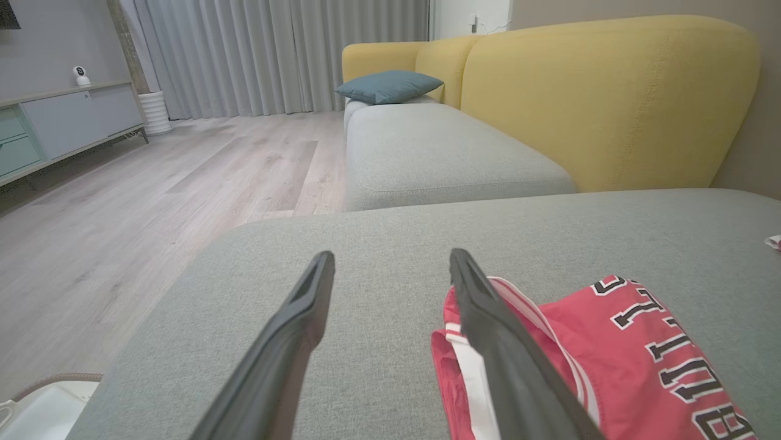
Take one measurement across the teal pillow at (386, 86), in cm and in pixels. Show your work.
True size ~ 63.9 cm
Edge pixels: (335, 89), (441, 84)
Size in pixels = sqrt((441 - 335)**2 + (89 - 84)**2) = 106 px
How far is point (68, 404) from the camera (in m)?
0.475
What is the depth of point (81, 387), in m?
0.482
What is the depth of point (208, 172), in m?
1.799
